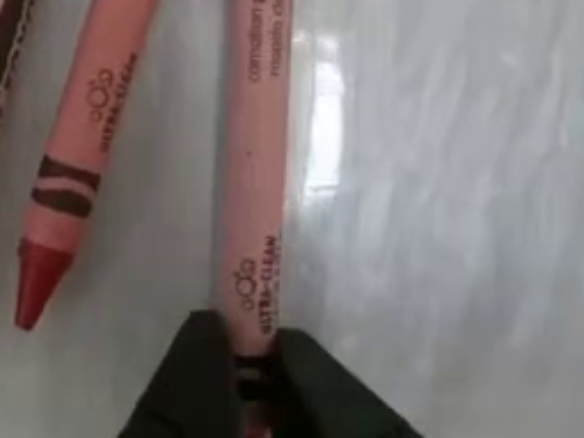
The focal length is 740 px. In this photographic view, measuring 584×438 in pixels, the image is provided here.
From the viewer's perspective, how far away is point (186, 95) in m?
0.122

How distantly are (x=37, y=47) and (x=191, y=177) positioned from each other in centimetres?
3.3

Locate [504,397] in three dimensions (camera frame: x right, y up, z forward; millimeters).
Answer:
(40, -34, 148)

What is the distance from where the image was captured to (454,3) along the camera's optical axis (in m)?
0.136

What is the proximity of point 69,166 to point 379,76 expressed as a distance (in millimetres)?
57

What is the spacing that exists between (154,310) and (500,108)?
71mm

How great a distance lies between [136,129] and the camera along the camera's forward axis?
4.76 inches

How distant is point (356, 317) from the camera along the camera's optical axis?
13.8cm

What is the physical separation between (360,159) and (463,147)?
19mm

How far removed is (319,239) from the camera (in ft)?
0.443

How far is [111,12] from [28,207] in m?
0.031

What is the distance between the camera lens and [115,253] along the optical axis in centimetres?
12.2

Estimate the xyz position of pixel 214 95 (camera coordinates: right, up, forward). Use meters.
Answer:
(-0.013, 0.020, 0.122)

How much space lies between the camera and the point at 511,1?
0.138 m

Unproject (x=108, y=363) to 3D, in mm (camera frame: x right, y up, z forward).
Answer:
(-32, -25, 124)

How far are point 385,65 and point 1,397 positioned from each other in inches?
3.48

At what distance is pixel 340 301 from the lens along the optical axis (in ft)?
0.450

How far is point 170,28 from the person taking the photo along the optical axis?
4.73 inches
